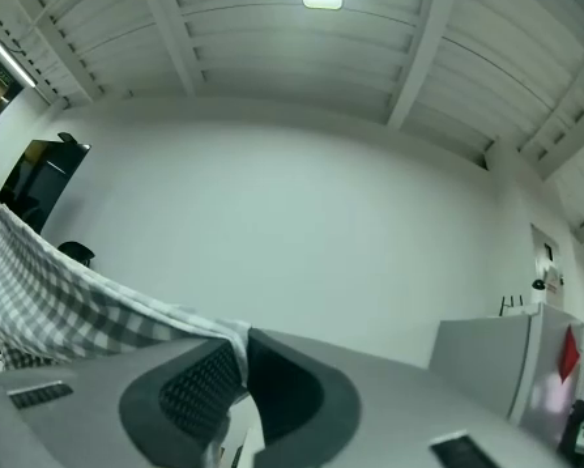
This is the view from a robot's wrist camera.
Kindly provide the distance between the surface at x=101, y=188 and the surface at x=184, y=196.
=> 80 cm
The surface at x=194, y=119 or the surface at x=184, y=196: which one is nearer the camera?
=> The surface at x=184, y=196
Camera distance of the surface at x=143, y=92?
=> 153 cm
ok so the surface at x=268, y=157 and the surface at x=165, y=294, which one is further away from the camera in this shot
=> The surface at x=268, y=157
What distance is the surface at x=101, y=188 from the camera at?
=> 102 cm
